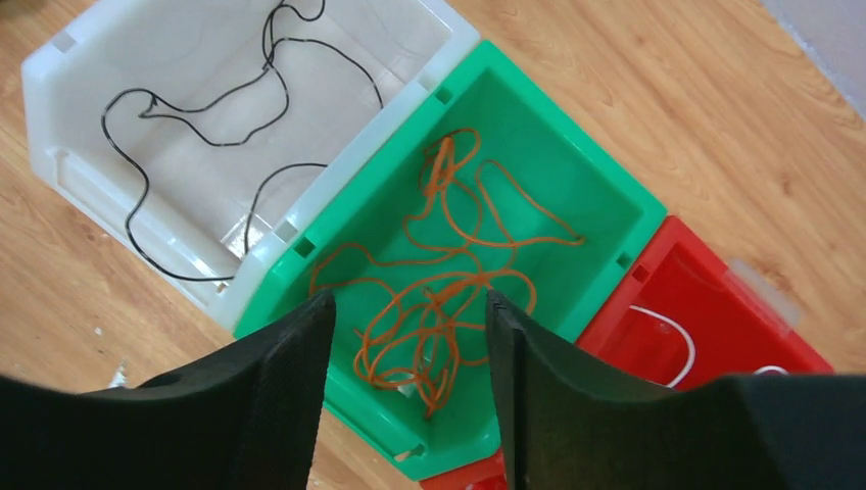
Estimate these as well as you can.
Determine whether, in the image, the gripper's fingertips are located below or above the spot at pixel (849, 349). above
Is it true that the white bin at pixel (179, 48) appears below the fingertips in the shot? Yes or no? no
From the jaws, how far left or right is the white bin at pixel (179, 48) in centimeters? left 11.4 cm
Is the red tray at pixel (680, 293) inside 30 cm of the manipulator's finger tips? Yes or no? yes
